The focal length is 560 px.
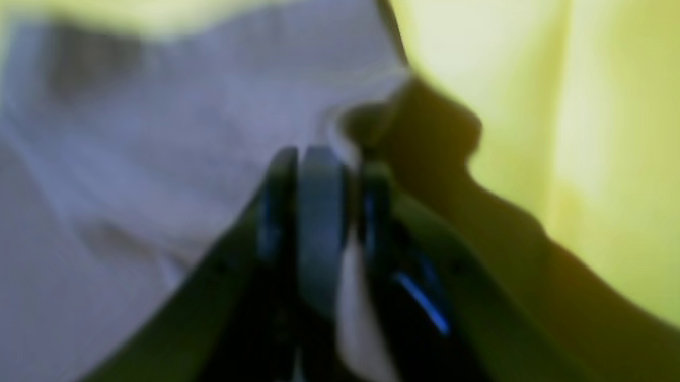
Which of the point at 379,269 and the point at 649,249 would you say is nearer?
the point at 379,269

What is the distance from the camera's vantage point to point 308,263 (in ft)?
0.304

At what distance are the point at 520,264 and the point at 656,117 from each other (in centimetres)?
4.8

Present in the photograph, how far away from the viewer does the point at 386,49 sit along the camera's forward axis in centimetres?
14.6

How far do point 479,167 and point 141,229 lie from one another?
91mm

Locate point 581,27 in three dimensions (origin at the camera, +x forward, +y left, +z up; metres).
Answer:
(0.141, -0.061, 0.041)

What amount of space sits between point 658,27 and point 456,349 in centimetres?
10.7

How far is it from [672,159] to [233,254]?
10.5 cm

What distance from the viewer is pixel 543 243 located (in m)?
0.131

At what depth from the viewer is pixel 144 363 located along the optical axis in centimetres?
6.3

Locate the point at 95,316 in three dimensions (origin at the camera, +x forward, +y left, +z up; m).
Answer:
(0.158, 0.070, -0.036)

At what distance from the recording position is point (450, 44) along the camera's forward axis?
150 mm

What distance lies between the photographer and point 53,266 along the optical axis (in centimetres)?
16.4

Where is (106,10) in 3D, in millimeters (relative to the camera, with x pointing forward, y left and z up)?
(196, 82, 63)

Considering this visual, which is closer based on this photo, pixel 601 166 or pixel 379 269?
pixel 379 269

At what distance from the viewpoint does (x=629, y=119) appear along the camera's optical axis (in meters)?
0.134

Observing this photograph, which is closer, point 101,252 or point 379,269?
point 379,269

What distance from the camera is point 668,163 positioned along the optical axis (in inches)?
5.09

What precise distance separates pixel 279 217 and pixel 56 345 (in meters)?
0.108

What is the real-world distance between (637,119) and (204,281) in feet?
0.359

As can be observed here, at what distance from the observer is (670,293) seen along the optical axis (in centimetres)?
12.3
